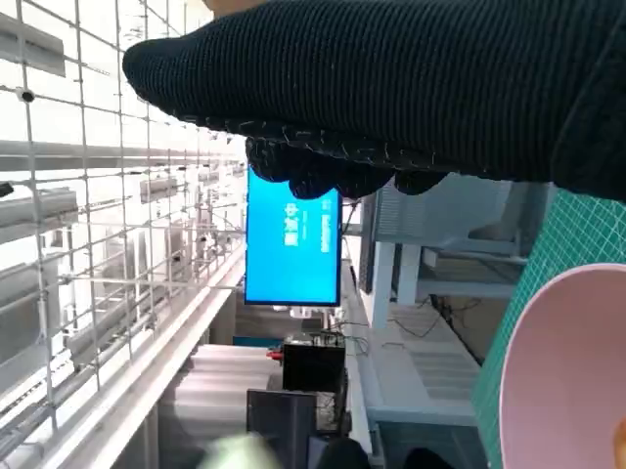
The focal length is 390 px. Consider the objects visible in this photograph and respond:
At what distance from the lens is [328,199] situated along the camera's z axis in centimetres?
136.9

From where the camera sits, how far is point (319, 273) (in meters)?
1.354

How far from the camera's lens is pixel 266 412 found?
1.857 m

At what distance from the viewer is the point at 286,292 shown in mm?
1347

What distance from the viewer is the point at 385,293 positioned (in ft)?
3.993

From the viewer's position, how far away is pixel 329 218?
1366mm

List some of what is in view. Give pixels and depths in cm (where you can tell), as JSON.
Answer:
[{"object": "blue screen", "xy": [293, 239], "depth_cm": 136.0}, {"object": "glove", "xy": [392, 89]}]

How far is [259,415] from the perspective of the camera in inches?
73.23
